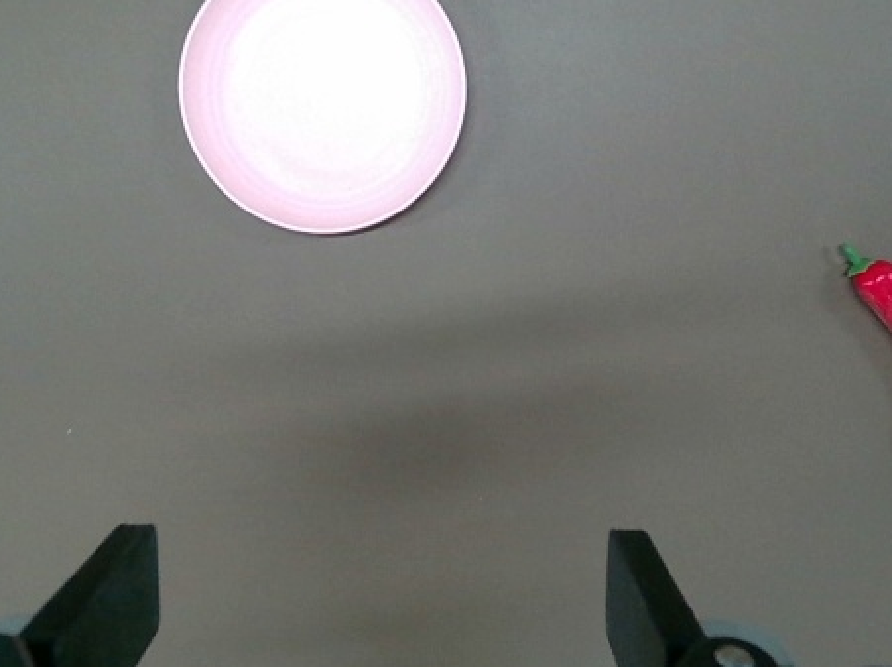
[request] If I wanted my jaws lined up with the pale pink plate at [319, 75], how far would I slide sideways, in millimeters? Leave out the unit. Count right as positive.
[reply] -70
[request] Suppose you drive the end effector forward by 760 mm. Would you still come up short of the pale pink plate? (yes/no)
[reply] no
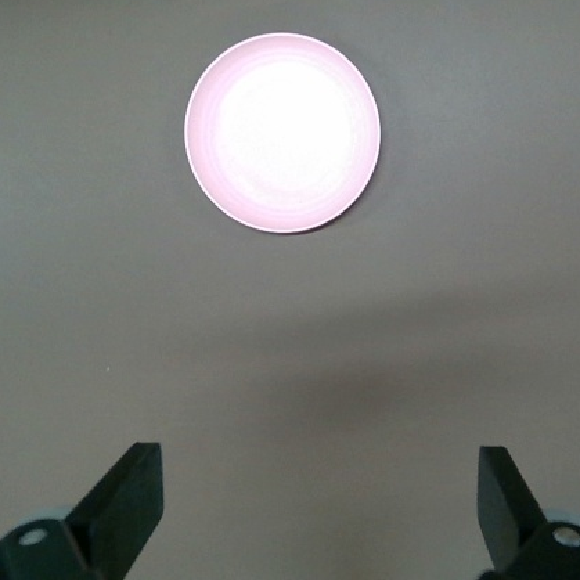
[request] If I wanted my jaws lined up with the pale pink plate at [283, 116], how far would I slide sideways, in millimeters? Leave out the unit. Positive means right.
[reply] -65
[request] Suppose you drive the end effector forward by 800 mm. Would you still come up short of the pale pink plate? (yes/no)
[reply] no
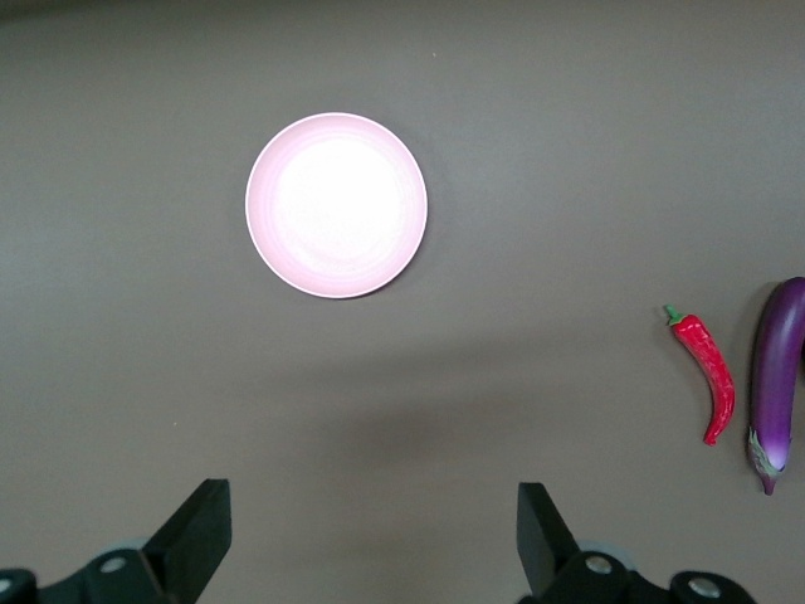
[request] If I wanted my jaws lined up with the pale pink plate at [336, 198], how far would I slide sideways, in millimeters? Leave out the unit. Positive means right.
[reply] -68
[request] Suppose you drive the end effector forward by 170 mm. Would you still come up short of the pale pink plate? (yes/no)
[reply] yes
